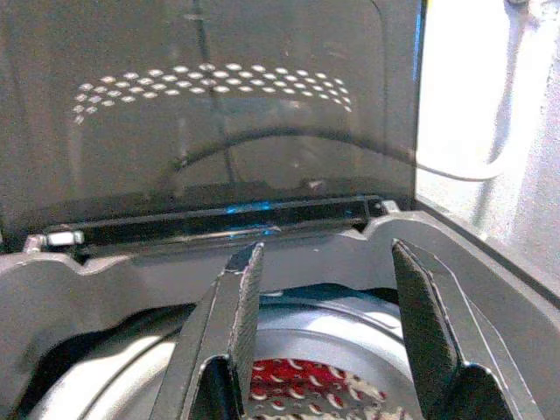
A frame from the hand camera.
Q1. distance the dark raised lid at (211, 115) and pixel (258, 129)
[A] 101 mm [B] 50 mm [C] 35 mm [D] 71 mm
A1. [B]

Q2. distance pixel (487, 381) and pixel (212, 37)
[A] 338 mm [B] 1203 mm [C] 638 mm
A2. [A]

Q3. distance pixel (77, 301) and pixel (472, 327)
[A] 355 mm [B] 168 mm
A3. [A]

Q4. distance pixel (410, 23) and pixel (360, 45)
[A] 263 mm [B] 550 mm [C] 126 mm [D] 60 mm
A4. [D]

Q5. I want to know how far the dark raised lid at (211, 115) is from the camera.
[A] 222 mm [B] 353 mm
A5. [B]

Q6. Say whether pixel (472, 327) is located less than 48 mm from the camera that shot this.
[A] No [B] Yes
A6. [A]

